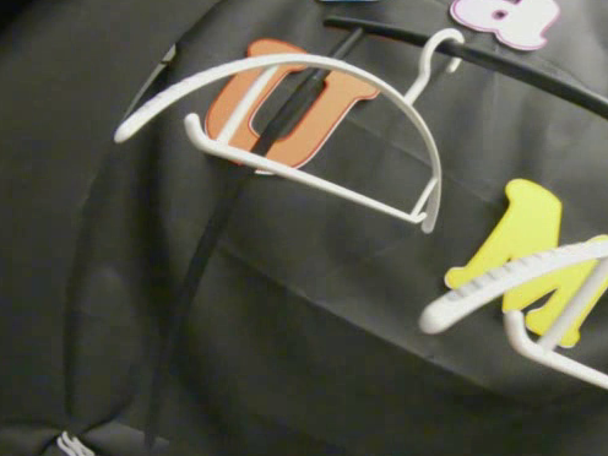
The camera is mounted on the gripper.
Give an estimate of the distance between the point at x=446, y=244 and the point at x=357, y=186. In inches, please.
8.0 inches
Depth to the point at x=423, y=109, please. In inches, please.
27.1 inches
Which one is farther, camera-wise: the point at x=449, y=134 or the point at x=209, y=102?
the point at x=209, y=102
